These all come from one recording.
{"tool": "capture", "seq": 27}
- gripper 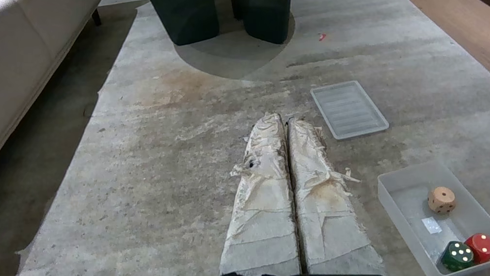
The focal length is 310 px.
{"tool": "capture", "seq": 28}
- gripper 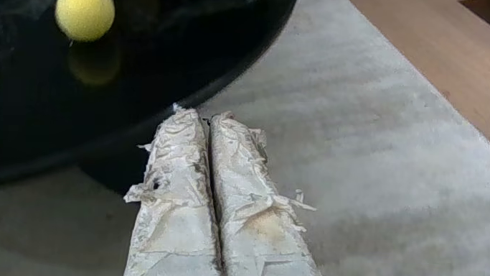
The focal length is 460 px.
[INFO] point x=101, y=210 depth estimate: 86.8cm.
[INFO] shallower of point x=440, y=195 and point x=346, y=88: Point x=440, y=195.
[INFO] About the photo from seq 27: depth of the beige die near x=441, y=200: 72.2cm.
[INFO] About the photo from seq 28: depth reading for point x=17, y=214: 84.6cm.
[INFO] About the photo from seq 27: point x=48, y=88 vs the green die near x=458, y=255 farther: Point x=48, y=88.
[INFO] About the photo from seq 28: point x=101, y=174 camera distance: 89.1cm.
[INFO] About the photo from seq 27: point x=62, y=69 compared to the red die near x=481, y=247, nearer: The red die near x=481, y=247.
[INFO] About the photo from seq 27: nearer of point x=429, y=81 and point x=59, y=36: Point x=429, y=81.
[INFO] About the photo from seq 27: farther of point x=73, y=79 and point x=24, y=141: Point x=73, y=79.
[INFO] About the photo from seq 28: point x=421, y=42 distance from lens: 134.6cm.
